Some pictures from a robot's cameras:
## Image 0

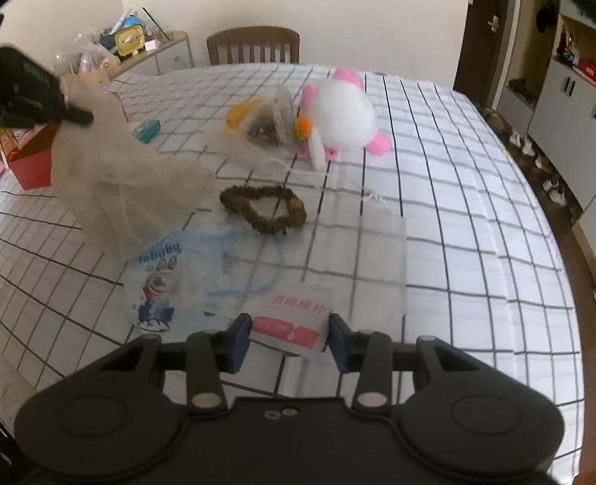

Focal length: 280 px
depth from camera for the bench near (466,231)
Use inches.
around 9.3 in
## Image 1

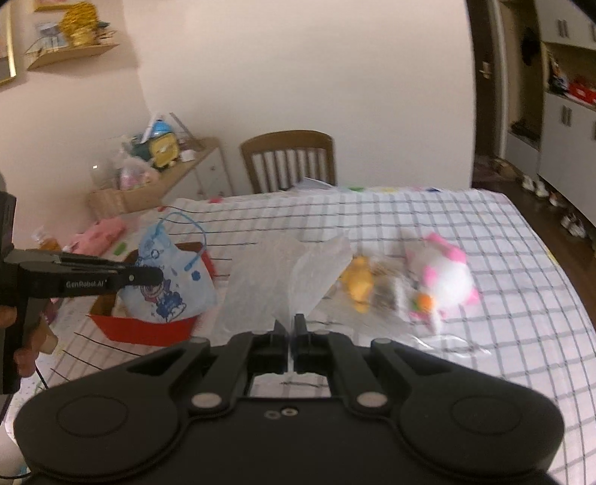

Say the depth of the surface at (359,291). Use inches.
around 14.2 in
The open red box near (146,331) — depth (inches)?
around 13.9 in
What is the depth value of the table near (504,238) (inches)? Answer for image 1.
around 17.3 in
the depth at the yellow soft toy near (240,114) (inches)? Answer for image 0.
around 11.9 in
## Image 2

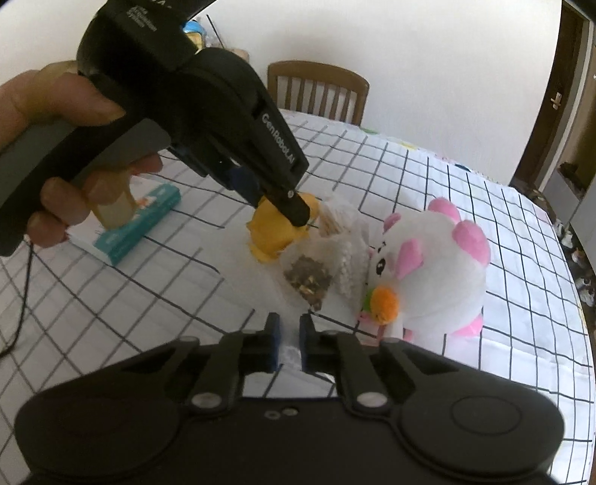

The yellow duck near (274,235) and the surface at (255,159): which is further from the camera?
the yellow duck near (274,235)
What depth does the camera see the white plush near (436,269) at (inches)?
around 6.0 in
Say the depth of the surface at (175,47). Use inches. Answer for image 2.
around 3.3 in
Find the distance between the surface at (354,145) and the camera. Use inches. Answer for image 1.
around 50.1 in
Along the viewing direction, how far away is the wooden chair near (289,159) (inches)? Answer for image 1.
around 51.3 in
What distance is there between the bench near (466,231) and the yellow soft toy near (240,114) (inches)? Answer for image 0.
around 10.9 in
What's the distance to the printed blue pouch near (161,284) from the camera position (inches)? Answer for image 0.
around 7.6 in
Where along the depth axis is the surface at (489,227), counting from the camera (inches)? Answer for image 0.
around 9.4 in
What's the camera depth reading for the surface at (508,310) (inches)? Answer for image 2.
around 8.8 in
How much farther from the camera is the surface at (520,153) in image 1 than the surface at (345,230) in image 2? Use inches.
73.7 in
